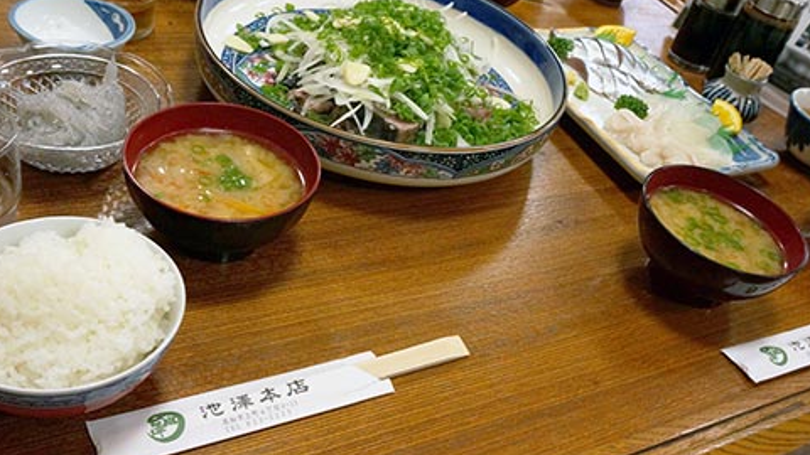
Tell me which of the bowl of white rice at (54, 314) and the white plate of fish is more distant from the lens.
Answer: The white plate of fish
whats closer to the camera the paper chopstick wrapper at (255, 405) or the white ceramic bowl at (61, 395)
Answer: The white ceramic bowl
Please tell me the depth of point (556, 406) as seen from the camera.
Answer: 61.5 cm
